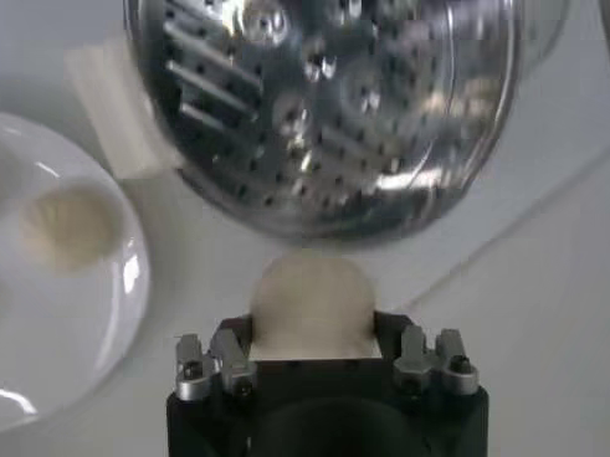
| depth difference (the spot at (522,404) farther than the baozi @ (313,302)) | 0.39 m |
